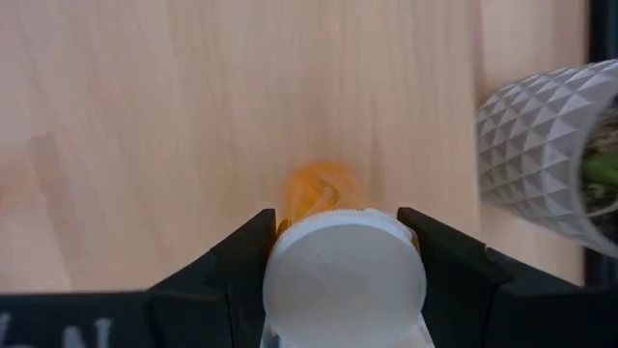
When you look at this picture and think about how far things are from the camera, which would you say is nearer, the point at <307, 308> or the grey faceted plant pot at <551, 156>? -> The point at <307, 308> sits closer.
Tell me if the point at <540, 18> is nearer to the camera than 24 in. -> Yes
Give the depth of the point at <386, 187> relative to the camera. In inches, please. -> Depth: 6.0 in.
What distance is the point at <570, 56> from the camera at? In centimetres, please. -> About 29.4 cm.
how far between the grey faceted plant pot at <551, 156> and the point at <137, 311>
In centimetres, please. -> Around 23.5 cm.
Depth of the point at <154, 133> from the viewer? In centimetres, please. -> Roughly 14.4 cm.
